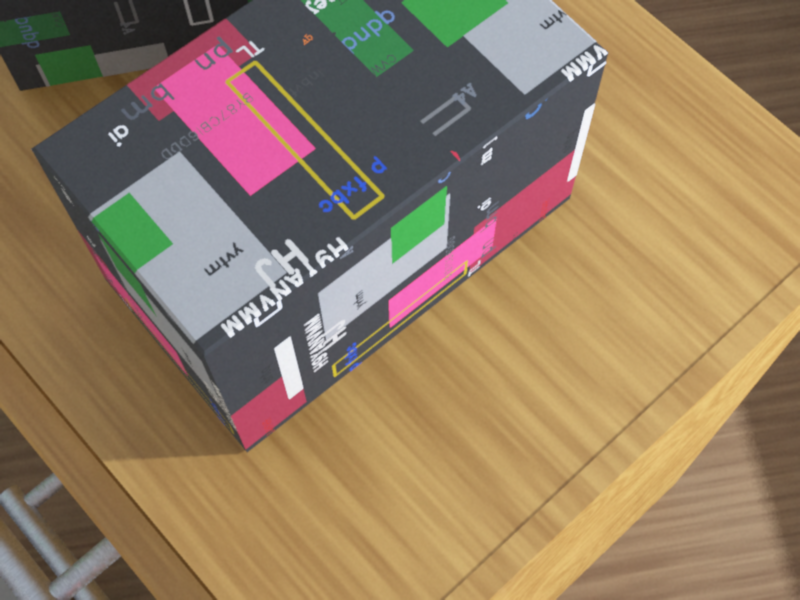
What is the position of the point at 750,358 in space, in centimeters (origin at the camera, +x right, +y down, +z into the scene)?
(10.3, 1.7, 35.1)

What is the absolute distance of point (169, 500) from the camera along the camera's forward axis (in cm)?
31.6

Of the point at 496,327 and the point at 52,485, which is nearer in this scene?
the point at 496,327

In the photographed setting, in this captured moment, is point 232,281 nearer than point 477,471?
Yes

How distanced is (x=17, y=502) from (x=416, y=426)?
0.281 metres

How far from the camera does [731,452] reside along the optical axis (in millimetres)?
626

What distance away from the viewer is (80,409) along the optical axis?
0.326m

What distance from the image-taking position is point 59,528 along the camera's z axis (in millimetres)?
613

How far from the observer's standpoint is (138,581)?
60.2 centimetres

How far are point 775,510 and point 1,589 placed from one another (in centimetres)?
38.2

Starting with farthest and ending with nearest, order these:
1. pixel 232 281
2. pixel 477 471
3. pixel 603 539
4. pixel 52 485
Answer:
pixel 52 485 > pixel 603 539 > pixel 477 471 > pixel 232 281

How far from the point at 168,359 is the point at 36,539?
238 millimetres

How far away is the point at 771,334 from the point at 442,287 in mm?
96

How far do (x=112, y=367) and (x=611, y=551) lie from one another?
1.149 feet

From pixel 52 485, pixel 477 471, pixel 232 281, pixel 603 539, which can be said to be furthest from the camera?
pixel 52 485

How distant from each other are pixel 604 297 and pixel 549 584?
6.35 inches

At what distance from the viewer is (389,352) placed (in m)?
0.332

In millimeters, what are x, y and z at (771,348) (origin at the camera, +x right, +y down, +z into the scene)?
(120, 16, 387)

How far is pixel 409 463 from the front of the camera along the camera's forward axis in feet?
1.047

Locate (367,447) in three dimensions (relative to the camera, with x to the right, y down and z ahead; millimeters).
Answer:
(-9, 40, 321)

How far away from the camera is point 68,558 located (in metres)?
0.526

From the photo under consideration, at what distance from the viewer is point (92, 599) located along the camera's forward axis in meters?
0.518

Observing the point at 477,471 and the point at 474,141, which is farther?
the point at 477,471
